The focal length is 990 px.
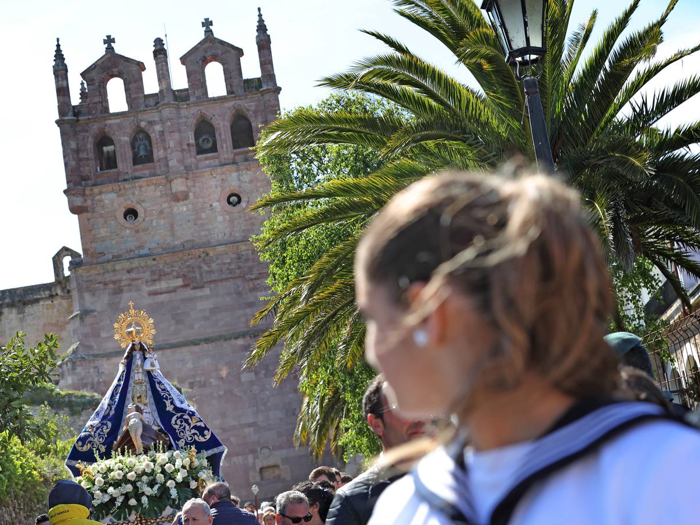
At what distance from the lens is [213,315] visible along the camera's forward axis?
32.8 m

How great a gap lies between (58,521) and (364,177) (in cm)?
537

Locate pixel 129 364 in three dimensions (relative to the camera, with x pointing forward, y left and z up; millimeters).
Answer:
(13954, 3113, -1435)

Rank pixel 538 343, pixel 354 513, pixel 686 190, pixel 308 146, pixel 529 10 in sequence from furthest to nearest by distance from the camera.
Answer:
pixel 308 146 → pixel 686 190 → pixel 529 10 → pixel 354 513 → pixel 538 343

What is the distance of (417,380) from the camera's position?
3.96 ft

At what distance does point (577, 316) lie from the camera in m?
1.12

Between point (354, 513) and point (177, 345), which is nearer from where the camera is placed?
point (354, 513)

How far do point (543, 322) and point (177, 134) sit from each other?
33.4m

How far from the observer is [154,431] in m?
12.7

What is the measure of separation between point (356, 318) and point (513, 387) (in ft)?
33.7

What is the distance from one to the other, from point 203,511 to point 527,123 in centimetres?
529

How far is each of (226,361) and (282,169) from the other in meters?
10.9

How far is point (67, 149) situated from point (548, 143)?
2894 centimetres

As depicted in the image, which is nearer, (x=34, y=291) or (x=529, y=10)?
(x=529, y=10)

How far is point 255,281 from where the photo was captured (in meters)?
33.0

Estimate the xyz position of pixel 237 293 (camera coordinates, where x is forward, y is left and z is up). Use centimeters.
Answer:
(3302, 375, -102)

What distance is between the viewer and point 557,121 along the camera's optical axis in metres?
10.3

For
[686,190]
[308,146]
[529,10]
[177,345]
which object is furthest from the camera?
[177,345]

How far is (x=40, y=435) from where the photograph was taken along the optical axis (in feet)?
35.5

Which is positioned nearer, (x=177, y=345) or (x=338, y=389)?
(x=338, y=389)

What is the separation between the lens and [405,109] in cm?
1104

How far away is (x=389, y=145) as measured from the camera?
972cm

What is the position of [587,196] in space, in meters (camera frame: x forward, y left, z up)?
(9.75, -2.34, 0.65)
